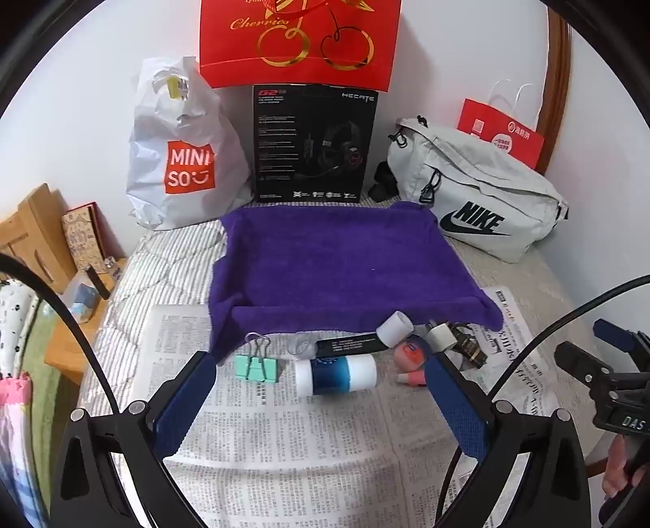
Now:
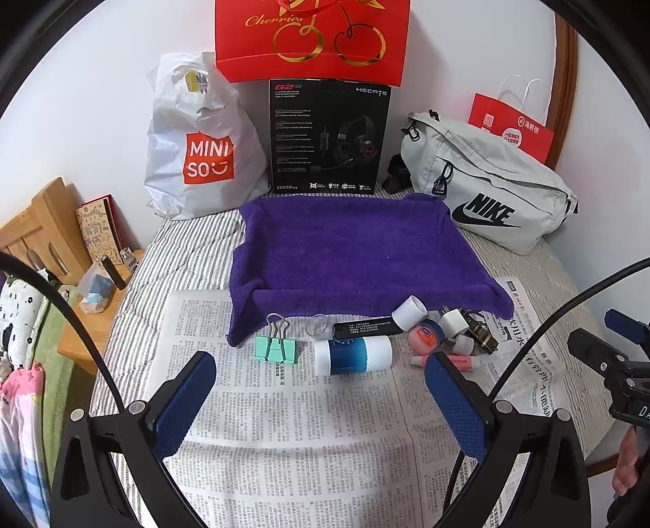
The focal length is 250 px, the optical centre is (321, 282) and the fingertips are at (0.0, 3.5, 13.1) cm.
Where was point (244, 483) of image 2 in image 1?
[228, 503]
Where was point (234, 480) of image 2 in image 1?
[218, 501]
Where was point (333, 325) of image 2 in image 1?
[315, 342]
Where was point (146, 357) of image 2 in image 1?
[127, 374]
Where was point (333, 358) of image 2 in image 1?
[315, 378]
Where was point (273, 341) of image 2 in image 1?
[253, 360]
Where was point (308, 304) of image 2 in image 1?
[290, 320]
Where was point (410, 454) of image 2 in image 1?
[396, 474]
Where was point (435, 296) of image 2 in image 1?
[423, 309]
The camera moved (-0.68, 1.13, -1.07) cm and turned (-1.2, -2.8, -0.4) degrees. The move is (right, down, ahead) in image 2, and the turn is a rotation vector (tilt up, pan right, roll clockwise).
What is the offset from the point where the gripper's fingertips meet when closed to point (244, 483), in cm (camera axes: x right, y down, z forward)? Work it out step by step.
Match in image 1: (228, 503)
Lens distortion: too large to triangulate
Estimated depth: about 15.7 cm
Right of the camera: about -6.7 cm
Down from the camera: about 17.5 cm
Offset = (right, down, depth) - fingertips = (-6.7, 17.5, 15.7) - (0.0, 3.5, 13.1) = (-6.7, 14.0, 2.6) cm
Is that point where the fingertips would close? no
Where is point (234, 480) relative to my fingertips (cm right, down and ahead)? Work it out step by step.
Match in image 1: (218, 501)
Lens distortion: too large to triangulate
Estimated depth: about 15.7 cm
Right of the camera: about -7.6 cm
Down from the camera: about 17.4 cm
Offset = (right, down, depth) - fingertips = (-7.6, 17.4, 15.7) - (0.0, 3.5, 13.1) = (-7.6, 13.9, 2.6) cm
Is that point where the fingertips would close? no
